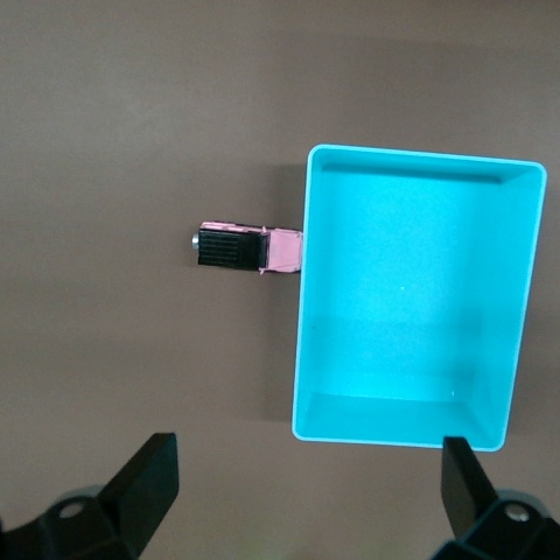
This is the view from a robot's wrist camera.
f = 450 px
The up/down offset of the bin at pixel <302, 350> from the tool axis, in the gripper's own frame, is 0.055 m down.
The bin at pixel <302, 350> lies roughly 0.337 m from the fingertips.
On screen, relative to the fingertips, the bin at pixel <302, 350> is higher.
